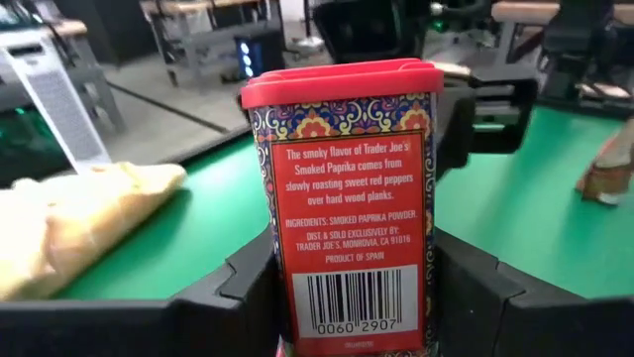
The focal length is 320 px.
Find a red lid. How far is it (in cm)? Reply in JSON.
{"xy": [406, 75], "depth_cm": 6.5}
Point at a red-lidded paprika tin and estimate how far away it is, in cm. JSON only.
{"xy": [344, 115], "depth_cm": 6.8}
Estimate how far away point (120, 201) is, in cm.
34.3
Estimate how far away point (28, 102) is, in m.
2.04
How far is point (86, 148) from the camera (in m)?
1.58
